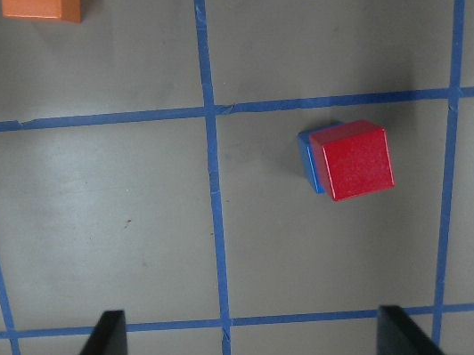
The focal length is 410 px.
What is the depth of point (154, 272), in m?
0.450
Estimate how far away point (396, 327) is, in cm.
12.9
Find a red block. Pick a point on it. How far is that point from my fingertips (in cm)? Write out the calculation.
Where the fingertips would meet: at (248, 317), depth ≈ 16.0 cm
Red block: at (352, 158), depth ≈ 32.5 cm
Ahead = object depth - fingertip depth = 32.5 - 16.0 = 16.5 cm
Right of the fingertips ≈ 9.3 cm
Down from the fingertips ≈ -6.5 cm
Distance = sqrt(ahead^2 + right^2 + down^2) = sqrt(16.5^2 + 9.3^2 + (-6.5)^2) = 20.0 cm
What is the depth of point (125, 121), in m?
0.408
